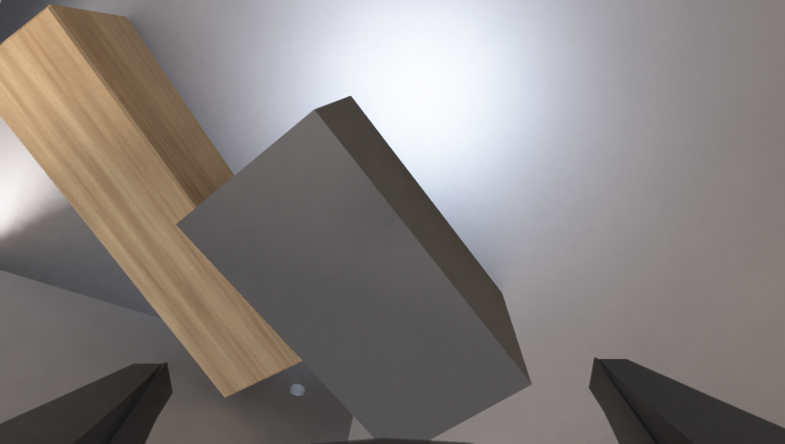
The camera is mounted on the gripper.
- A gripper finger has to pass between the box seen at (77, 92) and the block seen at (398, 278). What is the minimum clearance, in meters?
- 0.005 meters
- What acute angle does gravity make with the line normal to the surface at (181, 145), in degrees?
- 90°
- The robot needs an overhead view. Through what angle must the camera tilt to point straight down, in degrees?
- 19°
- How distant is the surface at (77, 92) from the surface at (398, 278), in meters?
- 0.106 meters
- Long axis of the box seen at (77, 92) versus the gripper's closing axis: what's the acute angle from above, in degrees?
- 60°
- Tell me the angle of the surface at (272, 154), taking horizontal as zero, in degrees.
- 0°
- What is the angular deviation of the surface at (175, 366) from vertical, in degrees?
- 0°
